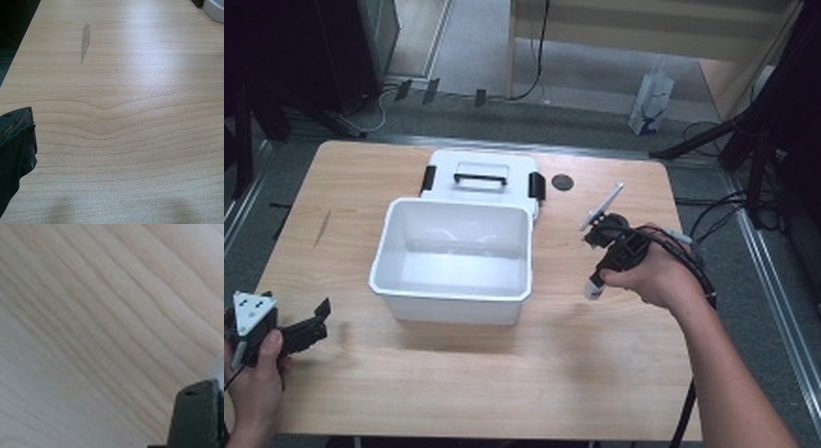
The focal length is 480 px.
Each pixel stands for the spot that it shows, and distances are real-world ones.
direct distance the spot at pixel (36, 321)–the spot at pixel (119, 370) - 40 millimeters.
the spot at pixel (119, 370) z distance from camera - 206 millimeters.
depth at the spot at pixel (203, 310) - 197 millimeters.
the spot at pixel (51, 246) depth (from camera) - 211 millimeters.
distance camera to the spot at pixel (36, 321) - 214 millimeters.
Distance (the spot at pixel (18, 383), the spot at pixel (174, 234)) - 91 millimeters.
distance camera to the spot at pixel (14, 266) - 215 millimeters.
